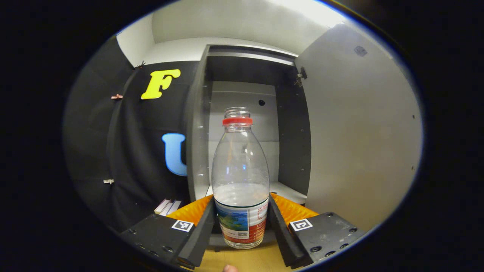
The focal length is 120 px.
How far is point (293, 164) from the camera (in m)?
0.462
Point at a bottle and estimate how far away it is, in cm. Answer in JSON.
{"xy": [239, 168], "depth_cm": 9.9}
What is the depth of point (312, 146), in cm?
33.3
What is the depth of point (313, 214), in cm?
7.1
